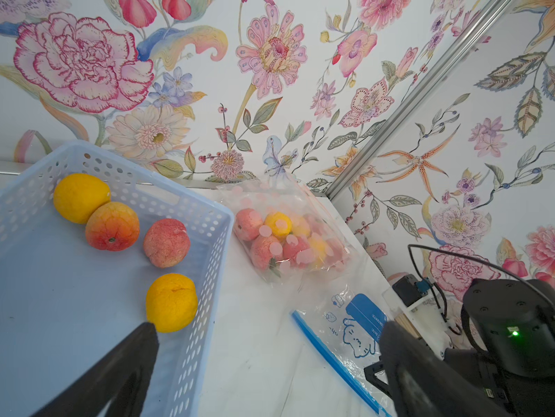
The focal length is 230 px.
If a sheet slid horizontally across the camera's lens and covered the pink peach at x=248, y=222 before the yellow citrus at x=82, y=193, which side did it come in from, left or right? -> right
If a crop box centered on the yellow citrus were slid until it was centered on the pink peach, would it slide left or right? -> right
